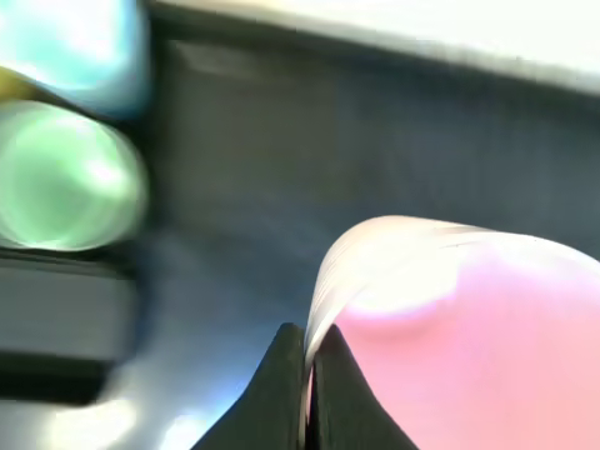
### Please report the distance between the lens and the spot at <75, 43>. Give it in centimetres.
The camera is 22.7 centimetres from the spot at <75, 43>.

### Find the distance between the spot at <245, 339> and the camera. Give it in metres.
It's 0.306 metres away.

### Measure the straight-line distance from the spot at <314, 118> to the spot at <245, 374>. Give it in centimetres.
Somewhere around 21.0 centimetres.

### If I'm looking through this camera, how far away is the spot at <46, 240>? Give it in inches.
Maybe 8.8 inches.

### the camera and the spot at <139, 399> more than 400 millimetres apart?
Nope.

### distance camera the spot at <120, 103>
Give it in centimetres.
The depth is 26.1 centimetres.

